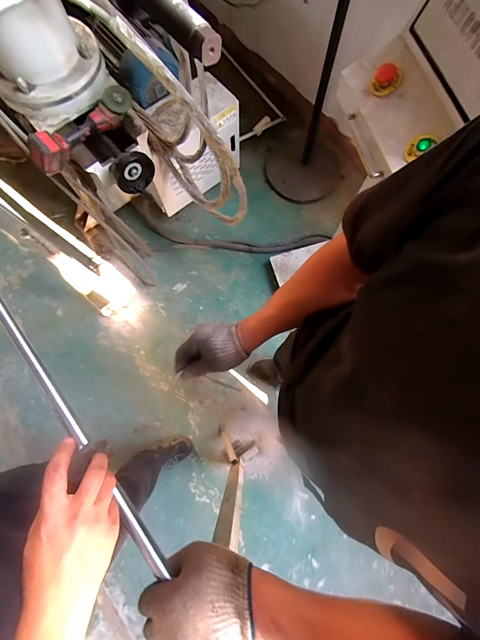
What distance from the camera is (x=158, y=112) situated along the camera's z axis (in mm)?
1412

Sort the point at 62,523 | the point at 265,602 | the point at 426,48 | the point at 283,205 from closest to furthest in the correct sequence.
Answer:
the point at 62,523 → the point at 265,602 → the point at 426,48 → the point at 283,205

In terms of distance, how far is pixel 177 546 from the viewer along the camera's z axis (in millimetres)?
1275

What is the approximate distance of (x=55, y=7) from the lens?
0.976 m

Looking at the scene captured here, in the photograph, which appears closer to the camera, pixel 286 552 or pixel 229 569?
pixel 229 569

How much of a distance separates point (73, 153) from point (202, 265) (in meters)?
0.760

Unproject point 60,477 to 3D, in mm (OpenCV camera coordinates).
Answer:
(-196, 172, 323)

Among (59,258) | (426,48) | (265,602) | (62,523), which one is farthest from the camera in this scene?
(59,258)

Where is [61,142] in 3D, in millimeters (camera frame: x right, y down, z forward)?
(-621, -618, 1031)

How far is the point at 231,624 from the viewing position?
0.340 metres

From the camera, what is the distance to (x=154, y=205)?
5.627ft

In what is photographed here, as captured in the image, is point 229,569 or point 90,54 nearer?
point 229,569

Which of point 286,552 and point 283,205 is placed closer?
point 286,552

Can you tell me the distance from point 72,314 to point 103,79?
1.095 m

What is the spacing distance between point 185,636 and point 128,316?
139.8 centimetres

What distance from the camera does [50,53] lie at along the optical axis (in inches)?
40.67

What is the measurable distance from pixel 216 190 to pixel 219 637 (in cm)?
172.8

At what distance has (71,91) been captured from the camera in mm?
1121

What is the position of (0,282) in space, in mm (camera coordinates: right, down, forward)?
(-1379, -216, 1703)

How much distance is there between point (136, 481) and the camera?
1069 millimetres

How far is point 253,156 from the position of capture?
1.899 meters

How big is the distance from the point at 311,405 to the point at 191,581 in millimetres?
256

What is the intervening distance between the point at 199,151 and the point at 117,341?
0.980m
